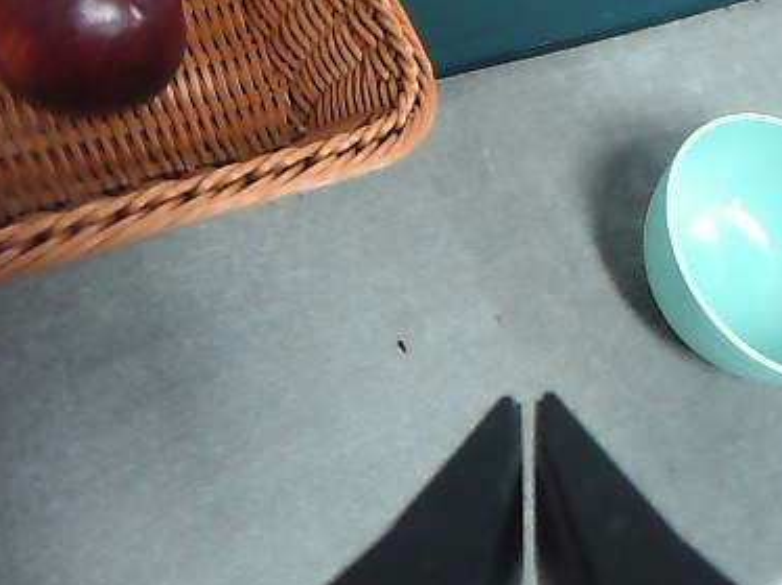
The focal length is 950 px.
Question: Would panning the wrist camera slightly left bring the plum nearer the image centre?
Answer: yes

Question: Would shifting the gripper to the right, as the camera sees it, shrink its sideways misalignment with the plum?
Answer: no

